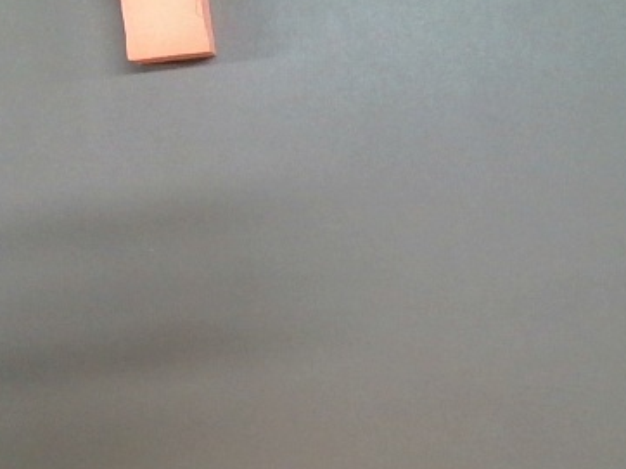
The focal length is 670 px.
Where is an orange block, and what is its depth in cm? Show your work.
Location: (163, 7)
Opposite edges: (121, 16), (209, 4)
Span in pixels = √((209 − 121)² + (16 − 4)²) = 89 px
Physical span ≈ 6.1 cm
Depth = focal length × physical span ÷ span in pixels = 670 × 6.1 ÷ 89 = 45.9 cm
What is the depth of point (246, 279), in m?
0.567
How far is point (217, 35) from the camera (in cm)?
51.1
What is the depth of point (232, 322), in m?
0.578
